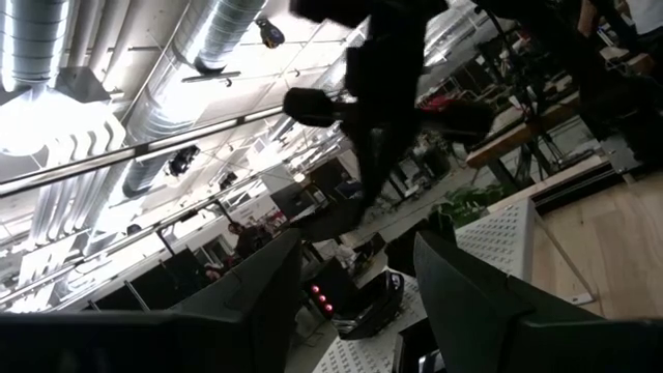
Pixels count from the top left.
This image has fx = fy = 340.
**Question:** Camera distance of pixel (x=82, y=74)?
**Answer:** 2.31 metres

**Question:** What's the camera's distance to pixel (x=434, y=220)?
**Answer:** 0.42 metres

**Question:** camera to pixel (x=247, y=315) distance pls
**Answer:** 0.06 metres

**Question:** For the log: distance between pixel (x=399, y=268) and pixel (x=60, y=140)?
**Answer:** 3.00 metres

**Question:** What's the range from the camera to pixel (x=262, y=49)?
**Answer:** 3.62 metres

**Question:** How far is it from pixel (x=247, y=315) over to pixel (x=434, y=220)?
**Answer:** 0.39 metres

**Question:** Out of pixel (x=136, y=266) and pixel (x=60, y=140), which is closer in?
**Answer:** Pixel (x=60, y=140)

